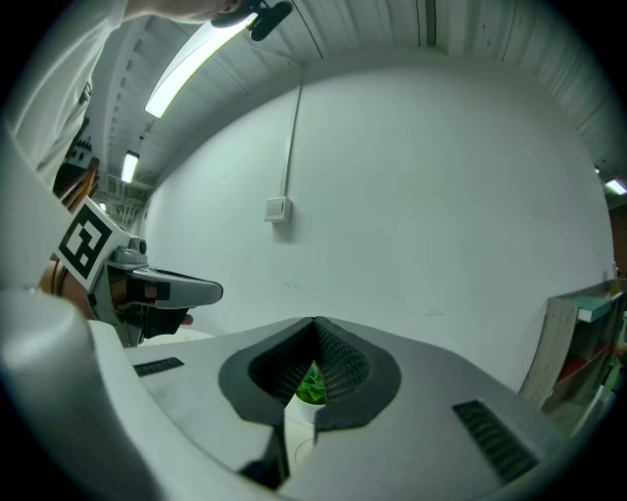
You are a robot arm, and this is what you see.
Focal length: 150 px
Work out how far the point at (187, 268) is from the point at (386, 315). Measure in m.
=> roughly 1.212 metres
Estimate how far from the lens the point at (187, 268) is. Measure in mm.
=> roughly 863 millimetres
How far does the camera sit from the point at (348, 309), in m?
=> roughly 0.428 metres
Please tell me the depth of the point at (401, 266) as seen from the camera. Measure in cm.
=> roughly 38.3 centimetres
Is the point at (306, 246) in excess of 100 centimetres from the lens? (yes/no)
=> no
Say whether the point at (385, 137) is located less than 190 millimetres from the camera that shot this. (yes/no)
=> no
